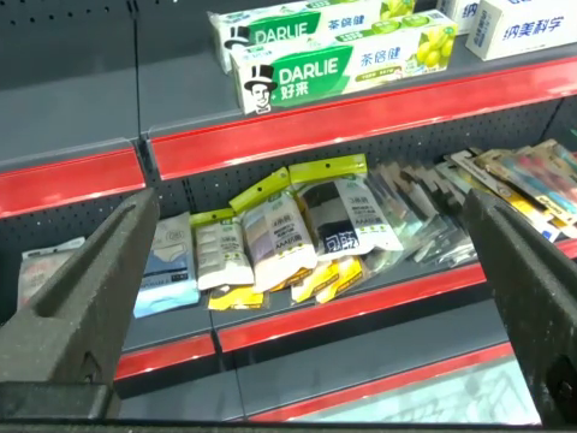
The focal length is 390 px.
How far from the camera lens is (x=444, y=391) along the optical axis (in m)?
1.113

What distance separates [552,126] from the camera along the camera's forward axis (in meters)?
0.992

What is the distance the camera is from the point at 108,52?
1.621 feet

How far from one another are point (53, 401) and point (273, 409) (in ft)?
3.247

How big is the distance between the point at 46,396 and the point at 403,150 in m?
0.860

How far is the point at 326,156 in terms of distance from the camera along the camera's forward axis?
79.8 centimetres

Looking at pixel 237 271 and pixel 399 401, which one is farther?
pixel 399 401

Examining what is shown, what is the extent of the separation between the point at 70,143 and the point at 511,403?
48.34 inches

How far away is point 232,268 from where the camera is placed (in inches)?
28.04

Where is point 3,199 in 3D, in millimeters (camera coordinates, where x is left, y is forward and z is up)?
(264, 359, 16)

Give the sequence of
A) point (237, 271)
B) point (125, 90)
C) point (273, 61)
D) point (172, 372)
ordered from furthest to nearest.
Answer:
point (172, 372) > point (237, 271) > point (125, 90) > point (273, 61)

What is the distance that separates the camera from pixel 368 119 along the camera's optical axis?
0.407 meters

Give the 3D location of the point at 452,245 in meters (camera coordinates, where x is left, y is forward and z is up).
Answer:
(-0.300, 0.743, -0.055)

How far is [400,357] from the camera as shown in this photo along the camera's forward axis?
1.017m

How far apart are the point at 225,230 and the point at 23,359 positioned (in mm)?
711

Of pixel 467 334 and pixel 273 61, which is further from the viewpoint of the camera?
pixel 467 334

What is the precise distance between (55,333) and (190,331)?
648 mm

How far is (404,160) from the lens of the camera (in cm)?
85.5

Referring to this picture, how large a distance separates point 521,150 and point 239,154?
0.790m

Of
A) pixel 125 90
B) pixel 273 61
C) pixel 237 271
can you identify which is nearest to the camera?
pixel 273 61

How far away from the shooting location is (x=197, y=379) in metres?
0.992

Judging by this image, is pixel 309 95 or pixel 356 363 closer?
pixel 309 95

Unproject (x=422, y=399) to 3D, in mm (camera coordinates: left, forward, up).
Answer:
(-365, 1102, -504)
